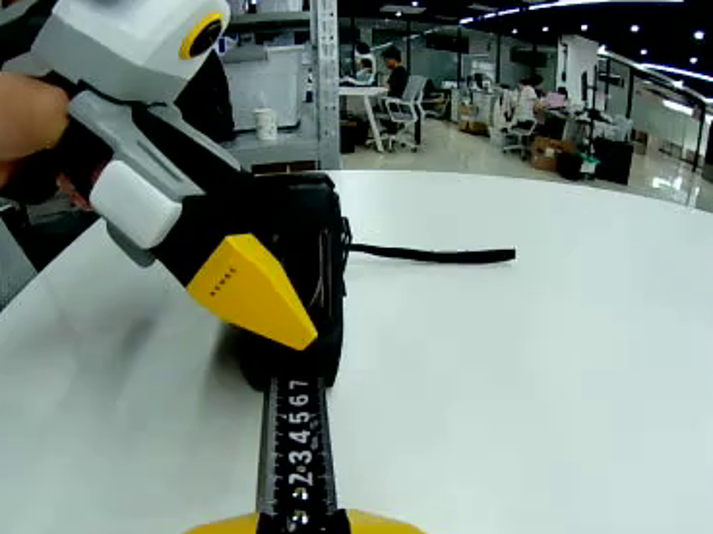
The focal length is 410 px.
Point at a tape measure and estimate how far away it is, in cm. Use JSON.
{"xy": [295, 457], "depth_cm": 14.0}
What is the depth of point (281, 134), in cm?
103.8
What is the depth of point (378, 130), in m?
4.22
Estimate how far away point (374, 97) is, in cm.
402.3
